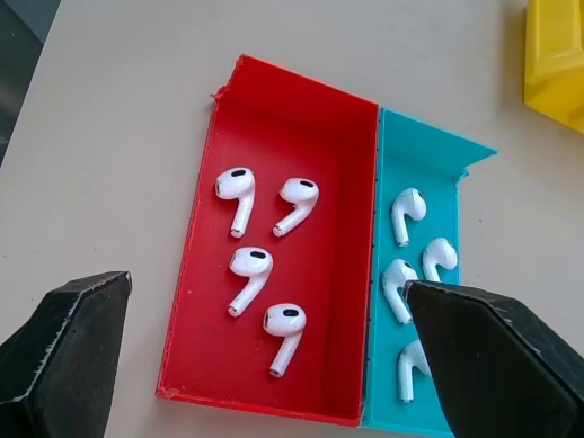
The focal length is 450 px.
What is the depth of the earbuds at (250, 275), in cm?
19.6
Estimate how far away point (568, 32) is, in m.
0.264
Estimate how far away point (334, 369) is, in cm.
19.0
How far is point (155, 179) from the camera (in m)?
0.203
